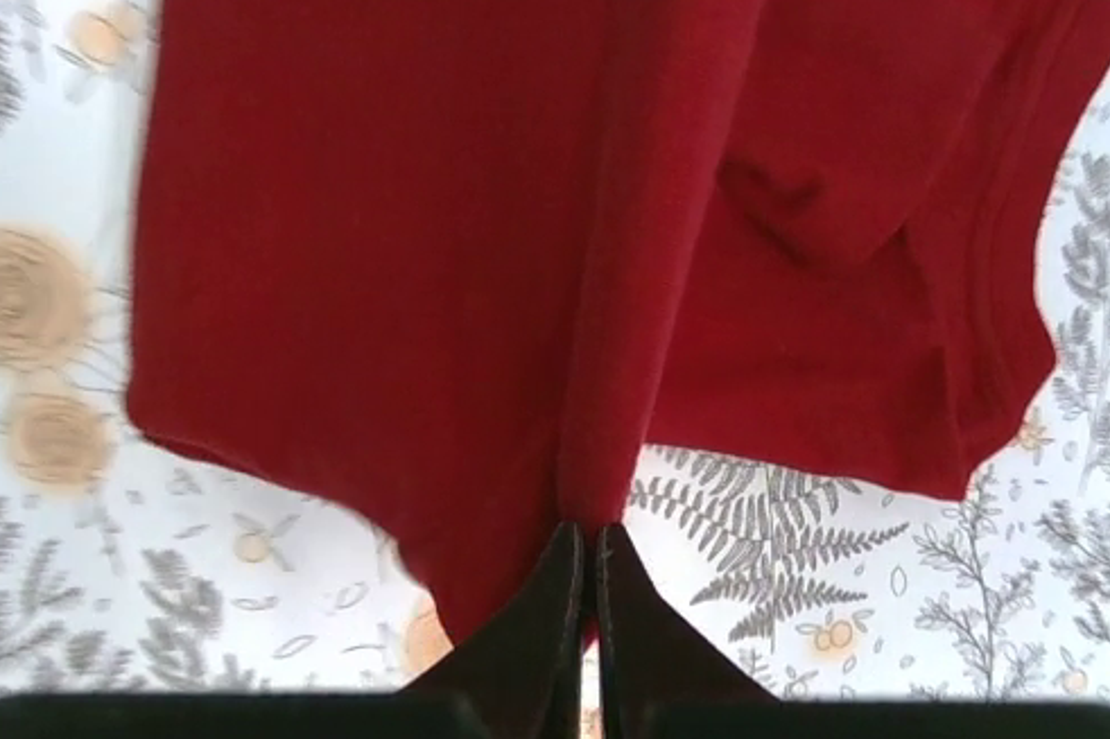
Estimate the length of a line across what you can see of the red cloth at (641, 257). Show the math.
Physical span ≈ 27.0 cm
Opposite edges: (136, 257), (1032, 257)
Span in the image = 1032 − 136 = 896 px
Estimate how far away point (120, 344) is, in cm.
25.8
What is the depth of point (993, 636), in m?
0.312
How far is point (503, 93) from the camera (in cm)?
21.7
